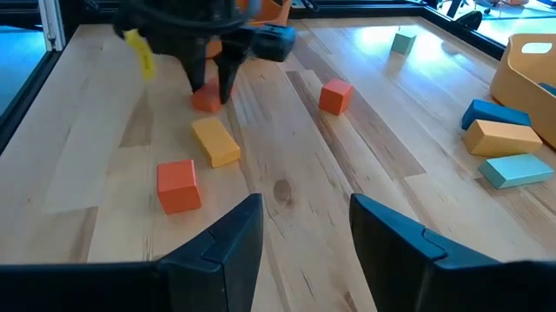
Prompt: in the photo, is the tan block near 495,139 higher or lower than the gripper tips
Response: Higher

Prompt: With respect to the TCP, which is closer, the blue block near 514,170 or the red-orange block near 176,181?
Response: The red-orange block

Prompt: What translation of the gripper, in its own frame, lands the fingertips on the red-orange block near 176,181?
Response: Left by 9.4 cm, down by 4.0 cm and forward by 10.3 cm

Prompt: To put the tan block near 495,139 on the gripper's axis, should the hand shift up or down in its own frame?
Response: Down

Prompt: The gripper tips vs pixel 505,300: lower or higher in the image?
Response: Higher

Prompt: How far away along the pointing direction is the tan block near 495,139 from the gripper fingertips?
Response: 19.1 cm

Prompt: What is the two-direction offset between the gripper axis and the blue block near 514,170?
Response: Right by 22.1 cm and down by 5.6 cm

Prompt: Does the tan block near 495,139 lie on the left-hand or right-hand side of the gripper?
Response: Right

